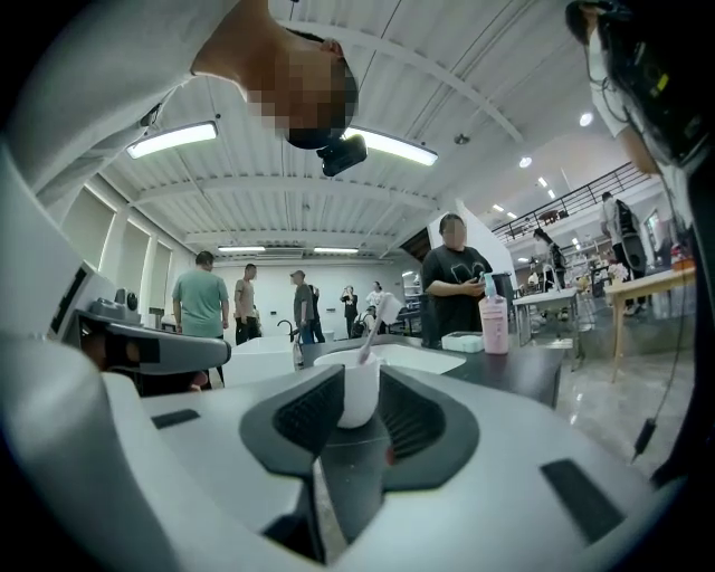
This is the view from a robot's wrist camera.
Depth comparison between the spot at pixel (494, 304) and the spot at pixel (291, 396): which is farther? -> spot at pixel (494, 304)
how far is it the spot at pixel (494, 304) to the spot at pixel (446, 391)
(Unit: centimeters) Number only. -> 32.8
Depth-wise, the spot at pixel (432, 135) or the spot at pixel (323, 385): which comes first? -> spot at pixel (323, 385)
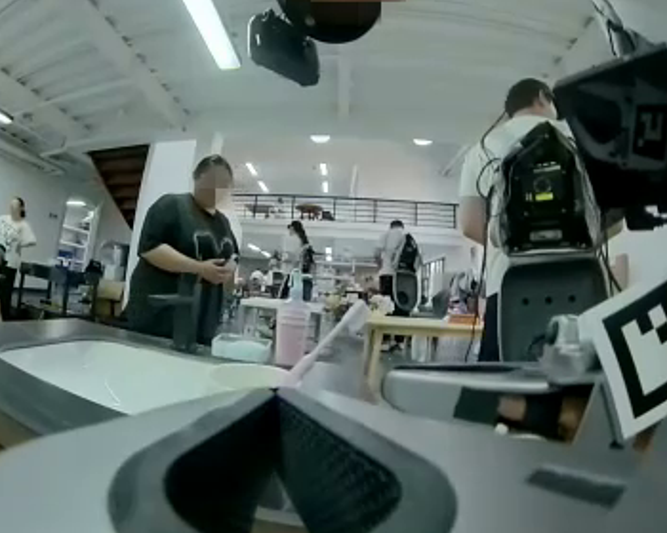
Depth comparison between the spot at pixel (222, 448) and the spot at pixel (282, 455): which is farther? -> spot at pixel (282, 455)
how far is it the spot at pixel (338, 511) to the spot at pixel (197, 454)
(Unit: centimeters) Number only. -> 4.2
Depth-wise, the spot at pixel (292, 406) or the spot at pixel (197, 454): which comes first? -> spot at pixel (197, 454)
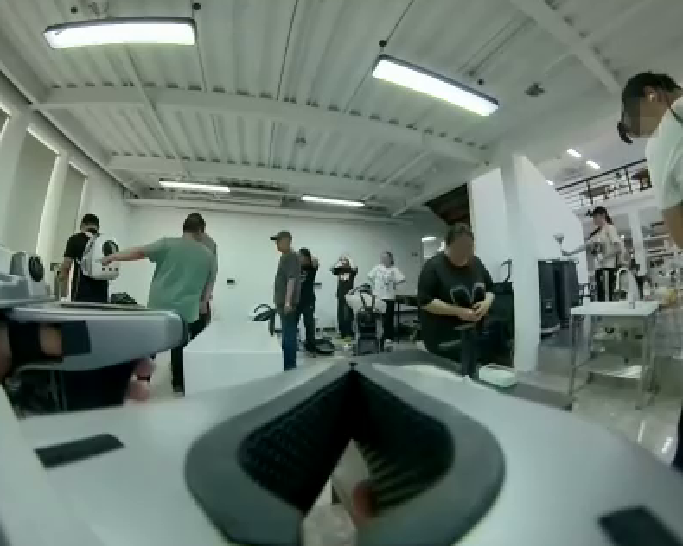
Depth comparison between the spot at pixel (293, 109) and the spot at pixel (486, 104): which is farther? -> spot at pixel (293, 109)
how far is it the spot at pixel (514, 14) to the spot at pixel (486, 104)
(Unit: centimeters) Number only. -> 70.9
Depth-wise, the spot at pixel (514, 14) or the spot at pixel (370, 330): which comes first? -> spot at pixel (514, 14)
